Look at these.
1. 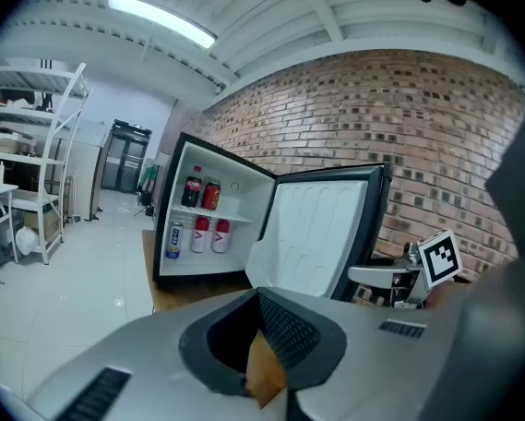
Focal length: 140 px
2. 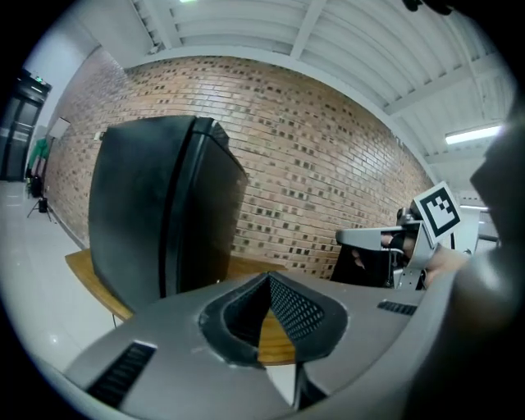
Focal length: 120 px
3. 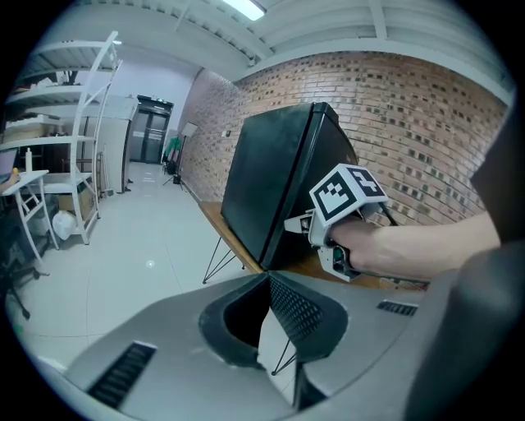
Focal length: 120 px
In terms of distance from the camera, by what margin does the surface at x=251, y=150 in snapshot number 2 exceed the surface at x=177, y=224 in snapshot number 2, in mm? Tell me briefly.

687 mm farther.

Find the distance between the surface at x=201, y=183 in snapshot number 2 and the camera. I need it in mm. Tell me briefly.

Looks like 181 mm.

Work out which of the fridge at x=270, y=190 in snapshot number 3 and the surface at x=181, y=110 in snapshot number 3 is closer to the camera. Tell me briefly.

The fridge at x=270, y=190 in snapshot number 3.

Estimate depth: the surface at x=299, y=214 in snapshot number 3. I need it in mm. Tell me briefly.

Around 309 mm.

